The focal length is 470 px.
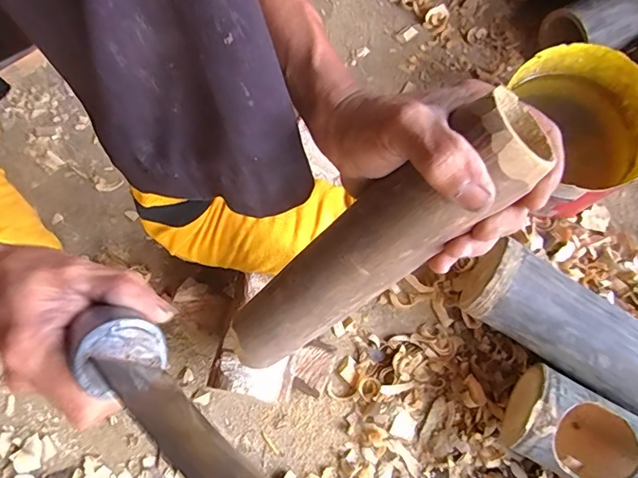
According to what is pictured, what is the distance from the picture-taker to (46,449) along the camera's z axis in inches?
17.39

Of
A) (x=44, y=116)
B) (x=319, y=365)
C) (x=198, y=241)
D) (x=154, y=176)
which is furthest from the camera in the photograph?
(x=44, y=116)

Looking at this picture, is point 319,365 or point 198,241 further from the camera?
point 319,365

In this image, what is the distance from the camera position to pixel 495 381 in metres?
0.44

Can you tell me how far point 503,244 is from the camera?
0.41 meters

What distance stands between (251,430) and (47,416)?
0.19 metres

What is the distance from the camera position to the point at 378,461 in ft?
1.44

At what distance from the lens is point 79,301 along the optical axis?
0.25 metres

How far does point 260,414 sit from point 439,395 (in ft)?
0.57

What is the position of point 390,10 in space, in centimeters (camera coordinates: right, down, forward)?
(8.8, -28.1, 57.1)

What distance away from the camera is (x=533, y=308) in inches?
15.20

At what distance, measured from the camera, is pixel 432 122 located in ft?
0.68

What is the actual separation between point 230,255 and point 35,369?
0.598 feet

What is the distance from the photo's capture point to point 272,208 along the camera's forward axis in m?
0.29

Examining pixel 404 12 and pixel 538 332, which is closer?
pixel 538 332

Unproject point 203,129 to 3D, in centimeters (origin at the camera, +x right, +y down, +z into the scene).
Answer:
(-6.3, -6.0, 25.5)

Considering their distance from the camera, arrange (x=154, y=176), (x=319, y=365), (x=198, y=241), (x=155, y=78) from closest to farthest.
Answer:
(x=155, y=78), (x=154, y=176), (x=198, y=241), (x=319, y=365)

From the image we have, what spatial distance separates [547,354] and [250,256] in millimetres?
270

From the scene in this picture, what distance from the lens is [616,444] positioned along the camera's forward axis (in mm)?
405

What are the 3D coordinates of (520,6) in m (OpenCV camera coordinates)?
(0.246, -0.284, 0.563)

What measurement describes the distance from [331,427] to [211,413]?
0.383 ft

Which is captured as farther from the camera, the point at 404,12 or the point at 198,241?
the point at 404,12

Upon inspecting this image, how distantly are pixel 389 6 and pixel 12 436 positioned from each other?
2.008 feet
